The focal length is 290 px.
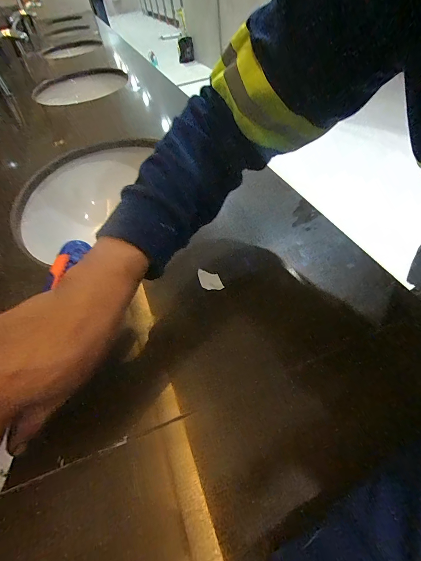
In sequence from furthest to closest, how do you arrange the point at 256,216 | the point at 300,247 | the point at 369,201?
the point at 369,201, the point at 256,216, the point at 300,247

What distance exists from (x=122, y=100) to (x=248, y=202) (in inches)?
34.62

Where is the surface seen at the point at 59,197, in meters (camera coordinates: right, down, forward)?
(-0.363, -0.198, 0.687)

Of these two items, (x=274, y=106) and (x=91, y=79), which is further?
(x=91, y=79)

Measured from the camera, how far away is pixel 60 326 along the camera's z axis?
0.698 feet

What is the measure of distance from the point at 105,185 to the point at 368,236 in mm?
689

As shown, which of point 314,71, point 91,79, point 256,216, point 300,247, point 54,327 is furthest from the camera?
point 91,79

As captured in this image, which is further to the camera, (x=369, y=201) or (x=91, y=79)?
(x=91, y=79)

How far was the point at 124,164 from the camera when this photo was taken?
2.450 feet

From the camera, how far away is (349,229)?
2.335 feet

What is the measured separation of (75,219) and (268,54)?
0.620m

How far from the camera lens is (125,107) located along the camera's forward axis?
1.089m

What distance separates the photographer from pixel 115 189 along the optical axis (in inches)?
30.42

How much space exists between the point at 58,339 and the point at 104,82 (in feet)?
4.869

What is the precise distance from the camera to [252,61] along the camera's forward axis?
0.241m

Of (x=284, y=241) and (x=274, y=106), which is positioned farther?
(x=284, y=241)

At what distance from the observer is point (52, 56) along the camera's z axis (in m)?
1.540

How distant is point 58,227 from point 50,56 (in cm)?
144.7

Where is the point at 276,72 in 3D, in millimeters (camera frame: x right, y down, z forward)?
(54, -171, 235)

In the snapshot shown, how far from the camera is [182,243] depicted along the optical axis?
0.319 metres

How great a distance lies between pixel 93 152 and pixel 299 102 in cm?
59.1

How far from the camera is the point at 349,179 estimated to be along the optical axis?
637 mm

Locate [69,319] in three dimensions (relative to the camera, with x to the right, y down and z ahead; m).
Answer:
(-0.105, 0.029, 0.214)
